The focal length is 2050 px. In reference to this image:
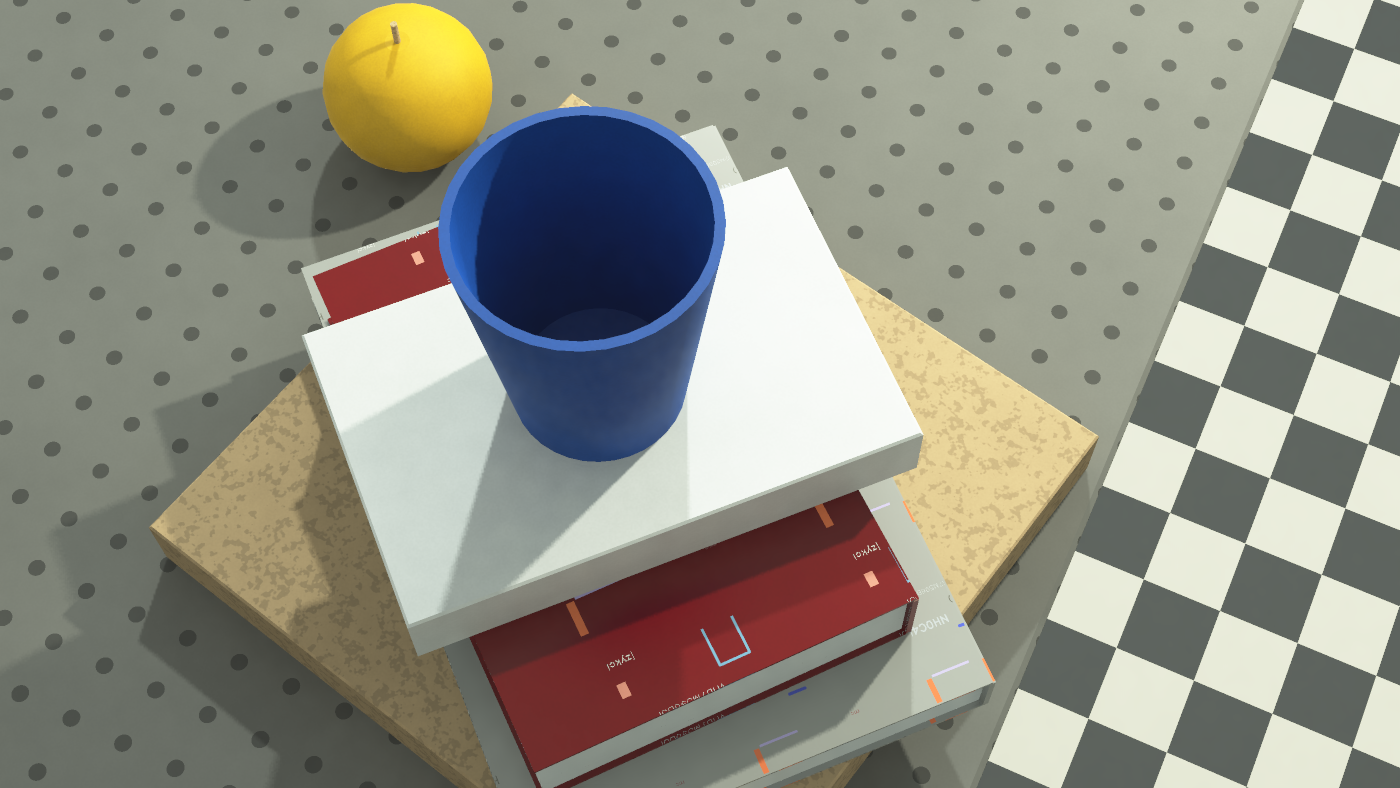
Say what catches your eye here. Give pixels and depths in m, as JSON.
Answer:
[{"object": "cup", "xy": [586, 269], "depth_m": 0.619}]

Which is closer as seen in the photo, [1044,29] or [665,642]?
[665,642]

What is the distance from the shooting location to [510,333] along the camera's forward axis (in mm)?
532

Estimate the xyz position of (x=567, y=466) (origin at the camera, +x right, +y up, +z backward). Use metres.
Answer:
(-0.040, -0.022, -0.615)

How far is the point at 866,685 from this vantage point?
2.102 ft

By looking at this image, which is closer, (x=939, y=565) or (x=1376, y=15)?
(x=939, y=565)

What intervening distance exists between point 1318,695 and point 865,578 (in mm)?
900

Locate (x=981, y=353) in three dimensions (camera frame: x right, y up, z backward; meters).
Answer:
(0.103, 0.015, -0.749)

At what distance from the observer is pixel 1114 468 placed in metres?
1.506

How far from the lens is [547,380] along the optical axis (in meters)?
0.553

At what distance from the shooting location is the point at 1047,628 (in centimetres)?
145.0

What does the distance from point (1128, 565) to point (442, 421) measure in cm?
94.0

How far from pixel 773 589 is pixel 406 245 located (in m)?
0.172

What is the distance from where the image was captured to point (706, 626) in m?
0.618

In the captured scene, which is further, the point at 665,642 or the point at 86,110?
the point at 86,110

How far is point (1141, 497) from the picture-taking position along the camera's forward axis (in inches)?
58.88

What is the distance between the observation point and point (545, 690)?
1.999 feet

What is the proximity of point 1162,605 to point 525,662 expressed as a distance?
92.9 cm
